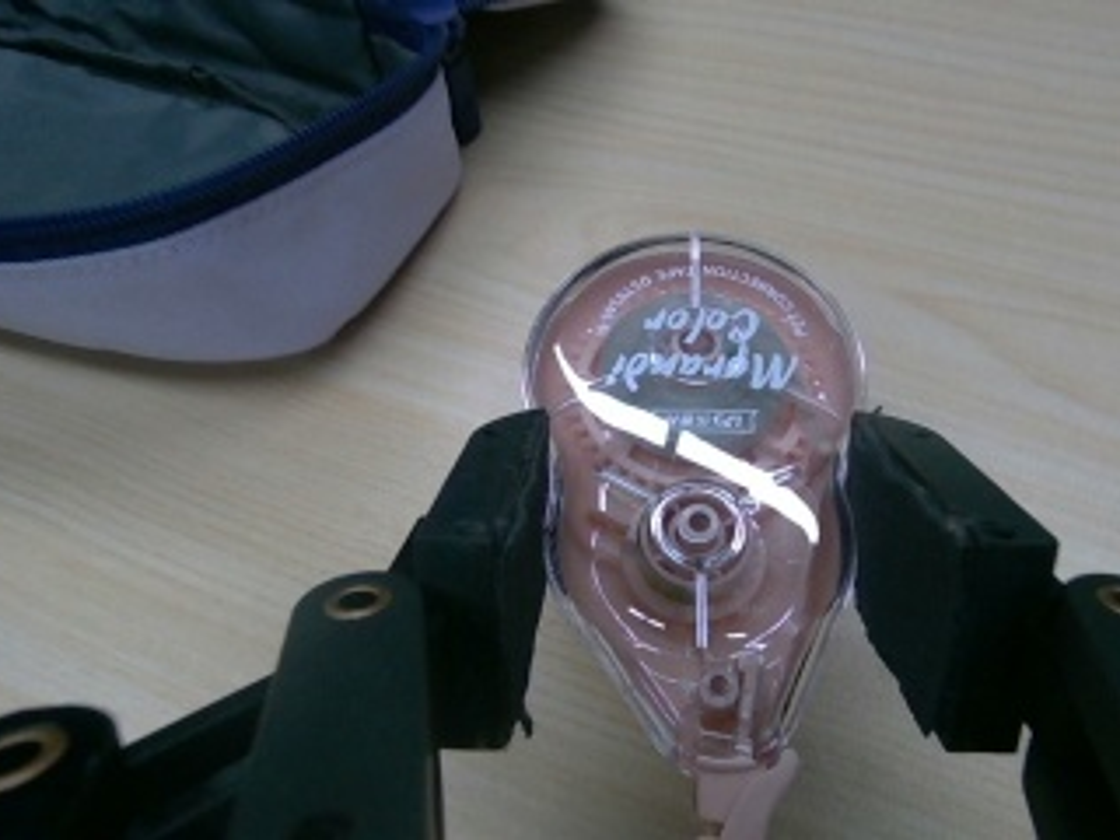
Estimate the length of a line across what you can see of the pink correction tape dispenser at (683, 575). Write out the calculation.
Actual size: about 6.7 cm
Endpoints: (673, 762), (701, 241)
Apparent size = sqrt((701 - 673)^2 + (762 - 241)^2) = 522 px
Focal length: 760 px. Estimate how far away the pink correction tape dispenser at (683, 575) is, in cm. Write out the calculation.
Distance from the camera = focal length * actual size / apparent size = 760 * 6.7 / 522 = 9.8 cm
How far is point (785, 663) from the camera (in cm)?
8.5
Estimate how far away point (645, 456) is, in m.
0.094
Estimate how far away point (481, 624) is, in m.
0.070
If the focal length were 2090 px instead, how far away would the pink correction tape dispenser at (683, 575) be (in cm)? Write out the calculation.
Distance from the camera = focal length * actual size / apparent size = 2090 * 6.7 / 522 = 26.8 cm
